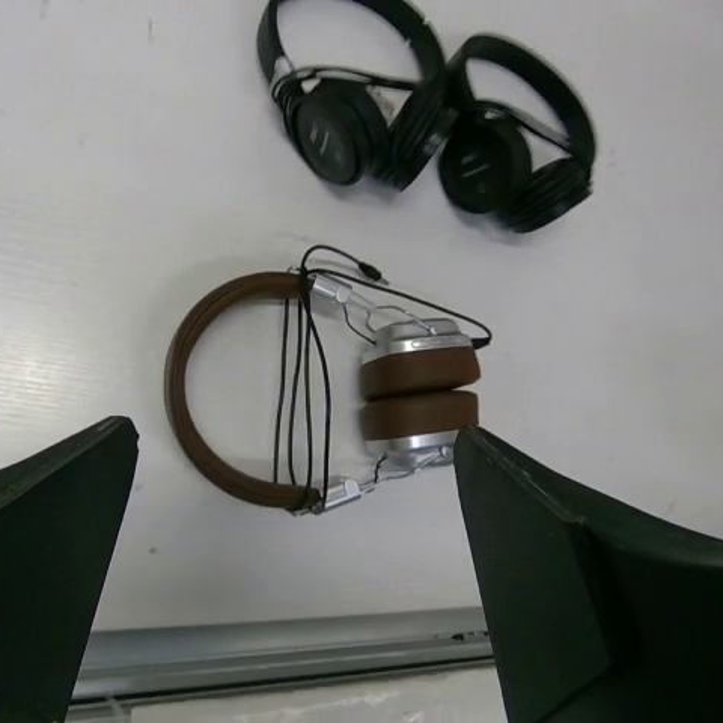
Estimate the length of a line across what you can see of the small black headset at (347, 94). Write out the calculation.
Actual size ~ 11.7 cm
Endpoints: (273, 94), (445, 94)
Apparent size = 445 - 273 = 172 px
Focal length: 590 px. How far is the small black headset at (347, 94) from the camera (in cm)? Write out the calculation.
Distance = focal length * actual size / apparent size = 590 * 11.7 / 172 = 40.1 cm
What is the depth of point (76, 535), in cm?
11.5
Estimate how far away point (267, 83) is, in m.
0.419
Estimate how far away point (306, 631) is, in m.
0.391
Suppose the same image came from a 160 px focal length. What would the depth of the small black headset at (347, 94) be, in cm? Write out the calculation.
Distance = focal length * actual size / apparent size = 160 * 11.7 / 172 = 10.9 cm
